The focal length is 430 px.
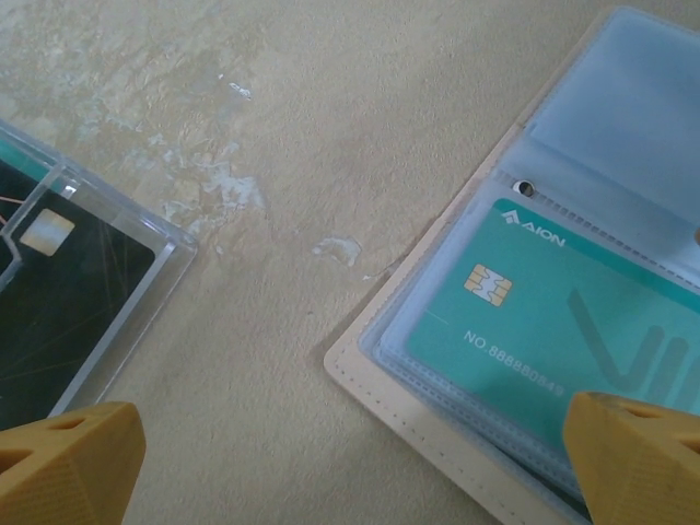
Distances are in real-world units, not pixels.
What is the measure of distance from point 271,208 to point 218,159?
0.030 m

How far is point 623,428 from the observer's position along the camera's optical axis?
75mm

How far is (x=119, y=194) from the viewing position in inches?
6.15

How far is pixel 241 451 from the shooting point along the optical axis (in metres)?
0.122

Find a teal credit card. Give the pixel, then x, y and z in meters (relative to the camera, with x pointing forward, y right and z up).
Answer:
[547,328], at (0.112, 0.053, -0.018)

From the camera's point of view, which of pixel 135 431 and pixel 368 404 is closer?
pixel 135 431

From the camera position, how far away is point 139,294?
0.445ft

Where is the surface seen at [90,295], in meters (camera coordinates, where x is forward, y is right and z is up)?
(0.124, -0.075, -0.011)

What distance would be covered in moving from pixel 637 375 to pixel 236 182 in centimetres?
13.4

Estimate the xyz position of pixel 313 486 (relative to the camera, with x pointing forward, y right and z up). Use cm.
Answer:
(11.7, -0.9, -6.2)

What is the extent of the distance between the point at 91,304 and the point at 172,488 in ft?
0.191

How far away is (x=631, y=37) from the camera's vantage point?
0.144 m

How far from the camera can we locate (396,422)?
0.390 feet

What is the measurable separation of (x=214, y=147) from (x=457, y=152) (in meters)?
0.088

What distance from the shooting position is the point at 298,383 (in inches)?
4.97

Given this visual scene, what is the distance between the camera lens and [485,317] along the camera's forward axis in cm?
11.5

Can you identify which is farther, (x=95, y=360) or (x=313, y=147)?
(x=313, y=147)
